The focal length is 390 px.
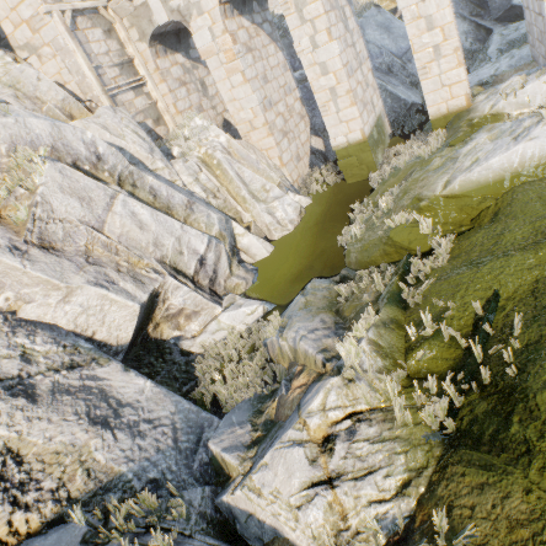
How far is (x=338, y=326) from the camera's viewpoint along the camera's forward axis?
6.83m

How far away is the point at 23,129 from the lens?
319 inches

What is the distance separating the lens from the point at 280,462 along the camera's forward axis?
492 cm

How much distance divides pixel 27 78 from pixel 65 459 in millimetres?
9930

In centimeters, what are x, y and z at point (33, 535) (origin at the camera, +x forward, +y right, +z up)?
(506, -286, -312)

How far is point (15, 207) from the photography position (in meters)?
7.37

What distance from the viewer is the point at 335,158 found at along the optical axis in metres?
15.6

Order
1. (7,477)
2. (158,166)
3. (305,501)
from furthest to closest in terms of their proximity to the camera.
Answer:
(158,166)
(7,477)
(305,501)

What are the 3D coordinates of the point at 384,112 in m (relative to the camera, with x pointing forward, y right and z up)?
(14.64, 4.31, 6.23)

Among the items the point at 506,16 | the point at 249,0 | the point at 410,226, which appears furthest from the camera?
the point at 506,16

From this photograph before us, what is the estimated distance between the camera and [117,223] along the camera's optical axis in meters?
8.19

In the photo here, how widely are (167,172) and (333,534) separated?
940 centimetres

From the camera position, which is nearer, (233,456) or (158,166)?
(233,456)

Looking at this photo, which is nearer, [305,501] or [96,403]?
[305,501]

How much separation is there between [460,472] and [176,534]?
10.4ft

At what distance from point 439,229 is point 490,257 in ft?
4.17

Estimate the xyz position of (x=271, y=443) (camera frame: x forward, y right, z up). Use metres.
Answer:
(5.44, -0.02, -2.23)

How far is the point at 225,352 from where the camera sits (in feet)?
27.0

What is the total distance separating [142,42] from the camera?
12.6 meters

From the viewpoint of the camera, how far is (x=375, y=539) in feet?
13.4

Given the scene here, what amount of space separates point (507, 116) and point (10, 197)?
36.1ft

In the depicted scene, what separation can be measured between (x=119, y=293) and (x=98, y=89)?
7414 millimetres
